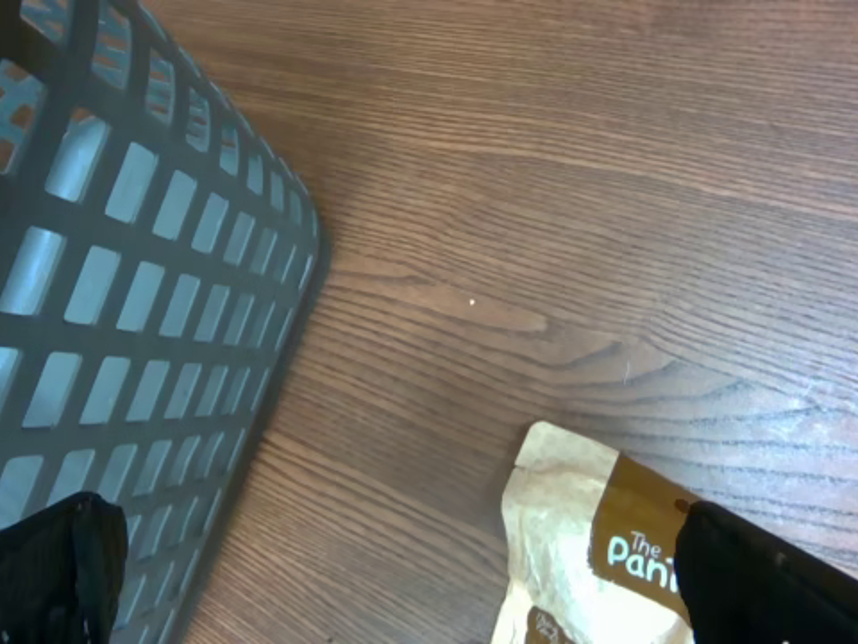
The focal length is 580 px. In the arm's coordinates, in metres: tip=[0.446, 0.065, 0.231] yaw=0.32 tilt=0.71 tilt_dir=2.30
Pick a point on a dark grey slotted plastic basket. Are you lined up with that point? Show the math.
Dark grey slotted plastic basket: at (77, 247)
Going straight down, the gripper lands at: (525, 463)
Offset right in the image ≈ -0.113 m
Offset up in the image ≈ 0.069 m
Image right, in the arm's axes = (cos(yaw), sin(yaw)) = (cos(0.32), sin(0.32)) = (0.949, 0.315)
Image up, in the arm's axes = (-sin(yaw), cos(yaw)) = (-0.315, 0.949)
Move = offset right × image right + offset up × image up = -0.113 × (0.949, 0.315) + 0.069 × (-0.315, 0.949) = (-0.129, 0.030) m
New position = tip + move = (0.446, 0.065) + (-0.129, 0.030) = (0.317, 0.095) m
Length of the move = √((-0.129)² + 0.030²) = 0.132 m
Lined up (within 0.02 m)? 0.132 ≥ 0.02, so no
